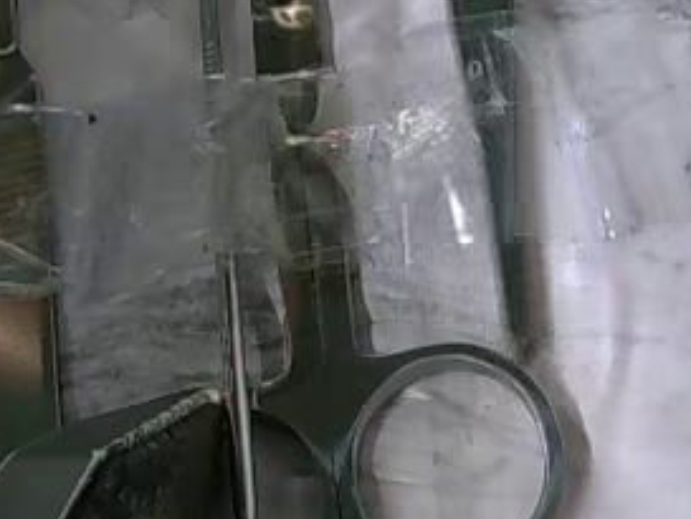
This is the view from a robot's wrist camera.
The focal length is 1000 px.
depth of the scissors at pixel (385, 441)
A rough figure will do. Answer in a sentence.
I'd estimate 10 cm.
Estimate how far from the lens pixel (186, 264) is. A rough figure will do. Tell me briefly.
Maybe 11 cm.
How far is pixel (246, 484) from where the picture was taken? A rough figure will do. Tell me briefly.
Somewhere near 10 cm.
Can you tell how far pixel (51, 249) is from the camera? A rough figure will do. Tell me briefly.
Close to 12 cm.
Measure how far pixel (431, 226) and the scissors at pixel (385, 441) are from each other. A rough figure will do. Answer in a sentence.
The distance is about 3 cm.
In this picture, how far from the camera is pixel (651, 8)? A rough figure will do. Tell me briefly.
Roughly 13 cm.
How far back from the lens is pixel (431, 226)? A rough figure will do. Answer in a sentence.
It's 11 cm away.
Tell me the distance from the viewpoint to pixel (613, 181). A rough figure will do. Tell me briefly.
About 11 cm.
